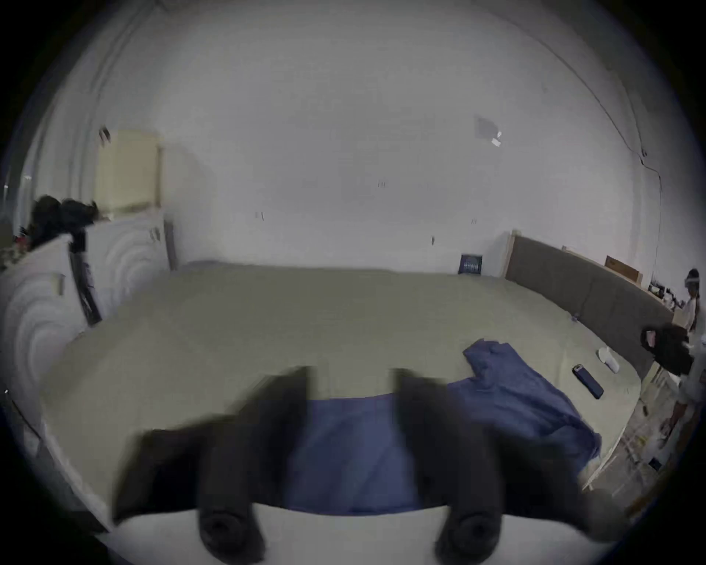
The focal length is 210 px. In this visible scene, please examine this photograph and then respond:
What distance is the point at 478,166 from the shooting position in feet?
3.276

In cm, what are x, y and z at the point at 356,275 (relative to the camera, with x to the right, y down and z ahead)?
(1.3, -3.7, 100.3)

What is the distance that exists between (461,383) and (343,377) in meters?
0.251

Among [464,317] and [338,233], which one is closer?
[464,317]

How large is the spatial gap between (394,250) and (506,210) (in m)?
0.857

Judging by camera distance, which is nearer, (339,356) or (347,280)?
(339,356)

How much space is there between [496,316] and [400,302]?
390 millimetres

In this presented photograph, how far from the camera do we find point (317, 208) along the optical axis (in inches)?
40.88

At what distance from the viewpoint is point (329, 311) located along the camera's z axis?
0.644 meters

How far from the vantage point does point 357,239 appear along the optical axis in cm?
111.5

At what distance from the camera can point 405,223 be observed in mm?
1106

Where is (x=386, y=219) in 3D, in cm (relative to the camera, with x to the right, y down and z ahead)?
(18.0, -34.9, 108.8)

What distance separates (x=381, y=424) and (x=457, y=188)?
123.3 cm

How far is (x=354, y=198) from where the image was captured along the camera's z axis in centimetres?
103.6

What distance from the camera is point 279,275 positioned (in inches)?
36.33

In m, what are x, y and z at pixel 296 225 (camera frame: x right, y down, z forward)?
(-0.304, -0.309, 1.061)

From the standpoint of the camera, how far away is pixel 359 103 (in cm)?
84.2

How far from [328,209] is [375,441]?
1.021m

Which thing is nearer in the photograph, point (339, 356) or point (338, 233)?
point (339, 356)

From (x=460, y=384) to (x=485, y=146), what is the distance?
1.364m

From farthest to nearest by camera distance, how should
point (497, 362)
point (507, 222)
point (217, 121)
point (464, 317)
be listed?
point (507, 222) > point (217, 121) > point (464, 317) > point (497, 362)

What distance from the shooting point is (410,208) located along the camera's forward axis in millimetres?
1077

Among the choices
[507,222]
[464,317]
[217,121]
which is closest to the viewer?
[464,317]
